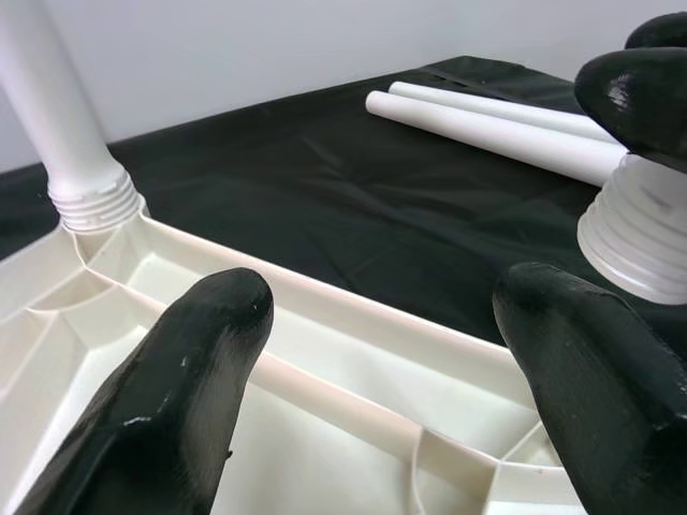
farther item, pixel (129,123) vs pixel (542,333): pixel (129,123)
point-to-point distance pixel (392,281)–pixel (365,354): 0.058 metres
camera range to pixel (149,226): 0.271 metres
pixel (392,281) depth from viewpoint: 0.274 metres
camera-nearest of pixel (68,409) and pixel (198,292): pixel (198,292)
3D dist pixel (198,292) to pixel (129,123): 0.427 metres
